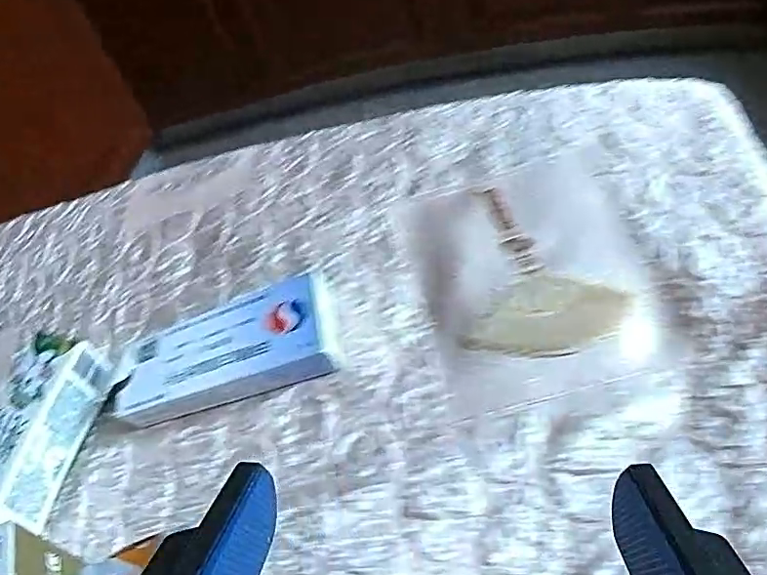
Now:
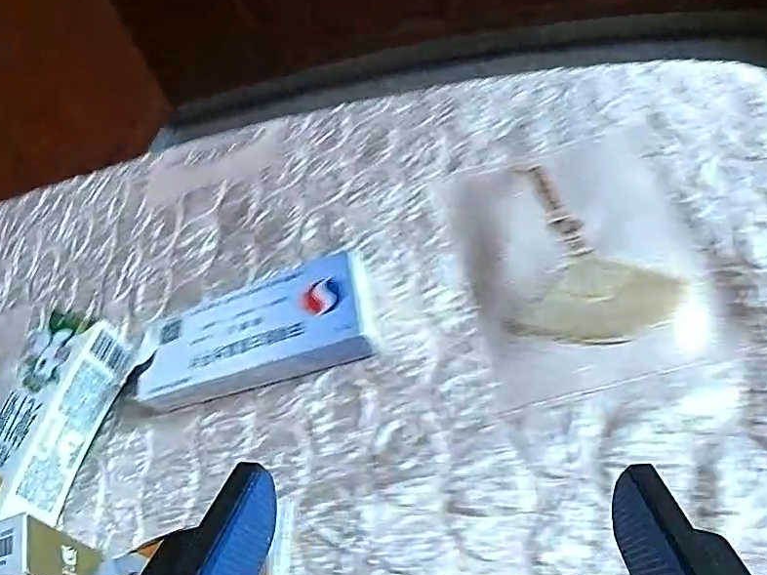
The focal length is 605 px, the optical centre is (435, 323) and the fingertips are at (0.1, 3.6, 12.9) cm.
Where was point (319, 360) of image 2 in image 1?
[285, 376]
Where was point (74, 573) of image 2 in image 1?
out of view
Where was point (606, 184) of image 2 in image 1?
[559, 203]
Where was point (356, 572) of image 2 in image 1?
[318, 573]
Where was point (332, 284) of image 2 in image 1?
[295, 305]
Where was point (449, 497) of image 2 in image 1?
[403, 502]
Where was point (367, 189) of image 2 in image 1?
[331, 214]
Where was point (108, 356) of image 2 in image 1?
[89, 375]
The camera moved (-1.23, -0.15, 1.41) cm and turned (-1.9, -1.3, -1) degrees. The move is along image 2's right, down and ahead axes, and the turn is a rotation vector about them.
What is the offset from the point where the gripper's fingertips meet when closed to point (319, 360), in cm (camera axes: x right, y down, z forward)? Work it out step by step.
In image 1: (285, 376)
Lens distortion: too large to triangulate
Depth by eye ≈ 23.6 cm
Right of the camera = (x − centre x) × depth ÷ focal length = (319 − 435) × 23.6 ÷ 605 = -4.5 cm
Down from the camera = (y − centre y) × depth ÷ focal length = (360 − 323) × 23.6 ÷ 605 = 1.4 cm
From the fingertips = (right, down, depth) − fingertips = (-4.5, 1.4, 23.6) − (0.1, 3.6, 12.9) = (-4.6, -2.2, 10.7) cm
Between the fingers? no
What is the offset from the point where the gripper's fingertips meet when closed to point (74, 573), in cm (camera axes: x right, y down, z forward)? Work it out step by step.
In image 1: out of view, so can't triangulate
Depth by eye ≈ 18.9 cm
Right of the camera ≈ -14.0 cm
Down from the camera ≈ 9.7 cm
From the fingertips = (right, down, depth) − fingertips = (-14.0, 9.7, 18.9) − (0.1, 3.6, 12.9) = (-14.1, 6.1, 6.0) cm
Between the fingers? no
